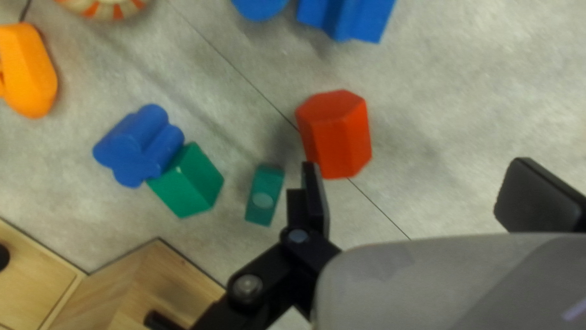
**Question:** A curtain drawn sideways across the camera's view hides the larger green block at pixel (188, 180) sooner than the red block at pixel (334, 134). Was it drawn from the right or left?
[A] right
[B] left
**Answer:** [B] left

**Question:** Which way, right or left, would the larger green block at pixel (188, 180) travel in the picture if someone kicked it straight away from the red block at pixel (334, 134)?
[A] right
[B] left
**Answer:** [B] left

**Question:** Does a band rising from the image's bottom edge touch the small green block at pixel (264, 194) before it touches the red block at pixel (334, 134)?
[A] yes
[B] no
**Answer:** [A] yes

